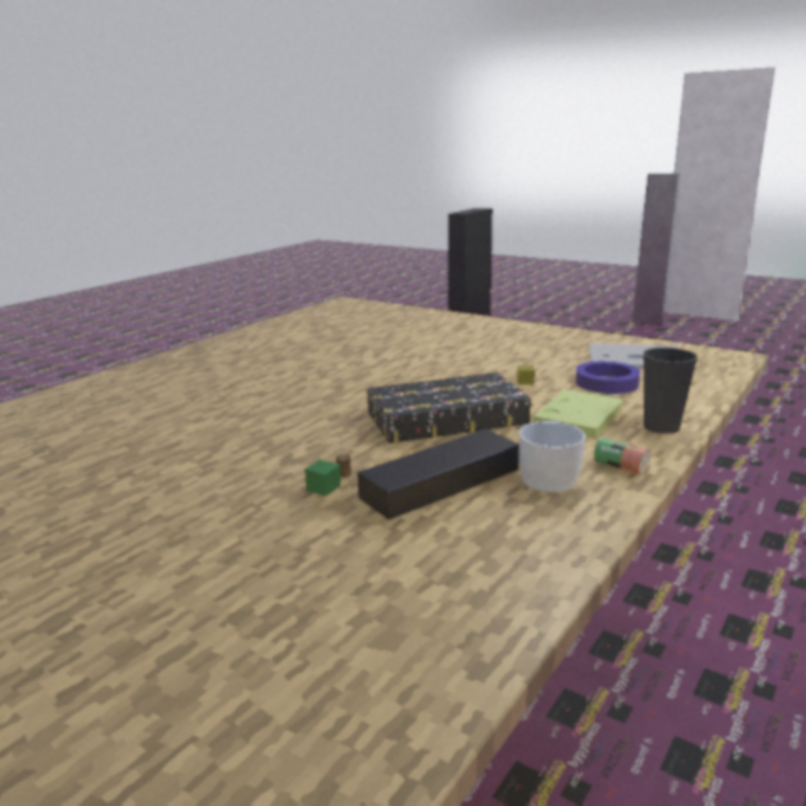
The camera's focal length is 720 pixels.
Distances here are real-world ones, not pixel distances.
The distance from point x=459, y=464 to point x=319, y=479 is 16.9 cm.
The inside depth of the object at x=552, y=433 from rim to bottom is 5.8 cm.
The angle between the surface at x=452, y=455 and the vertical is 90 degrees.
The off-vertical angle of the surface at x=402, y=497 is 1 degree.
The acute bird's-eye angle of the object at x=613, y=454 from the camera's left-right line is 40 degrees.
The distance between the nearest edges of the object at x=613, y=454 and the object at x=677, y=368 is 11.3 cm.
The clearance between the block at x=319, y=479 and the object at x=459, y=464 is 3.8 cm.
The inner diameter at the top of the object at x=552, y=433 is 7.5 cm.
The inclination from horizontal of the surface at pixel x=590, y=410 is 0 degrees.
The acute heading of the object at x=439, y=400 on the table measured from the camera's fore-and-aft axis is 74 degrees.
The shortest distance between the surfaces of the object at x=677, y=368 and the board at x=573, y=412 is 4.2 cm.
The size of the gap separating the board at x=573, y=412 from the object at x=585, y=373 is 5.3 cm.
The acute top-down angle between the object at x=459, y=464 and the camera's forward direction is 54 degrees.
